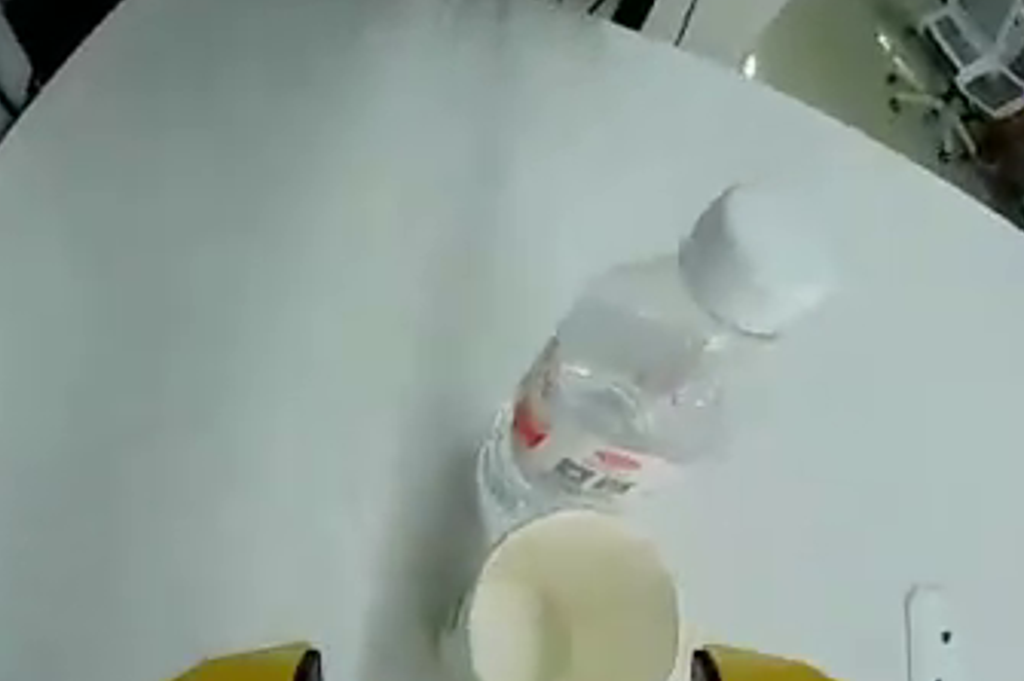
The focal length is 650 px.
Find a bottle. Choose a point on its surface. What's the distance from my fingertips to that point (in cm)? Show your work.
Where the fingertips would meet: pixel (548, 626), depth ≈ 12.8 cm
Bottle: pixel (618, 401), depth ≈ 16.4 cm
Forward = object depth − fingertip depth = 16.4 − 12.8 = 3.6 cm
Right of the fingertips ≈ 2.1 cm
Down from the fingertips ≈ -4.5 cm
Distance = √(forward² + right² + down²) = √(3.6² + 2.1² + (-4.5)²) = 6.1 cm
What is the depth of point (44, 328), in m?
0.25
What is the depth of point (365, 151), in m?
0.35
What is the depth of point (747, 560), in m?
0.29
